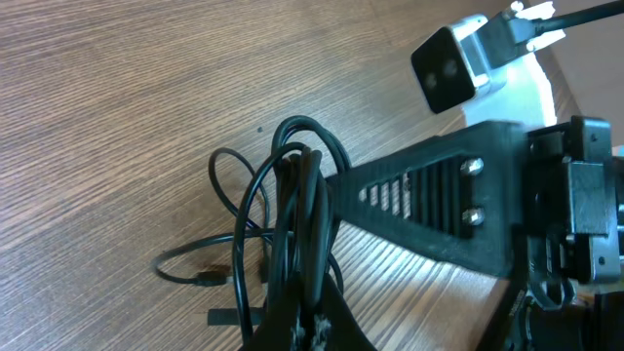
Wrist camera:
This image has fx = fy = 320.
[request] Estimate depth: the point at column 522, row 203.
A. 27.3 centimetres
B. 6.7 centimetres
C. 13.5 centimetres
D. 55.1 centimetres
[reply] C. 13.5 centimetres
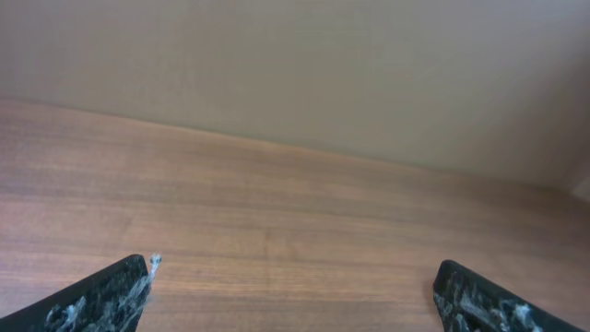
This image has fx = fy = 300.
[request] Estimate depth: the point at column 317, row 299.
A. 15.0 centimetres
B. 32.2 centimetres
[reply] B. 32.2 centimetres
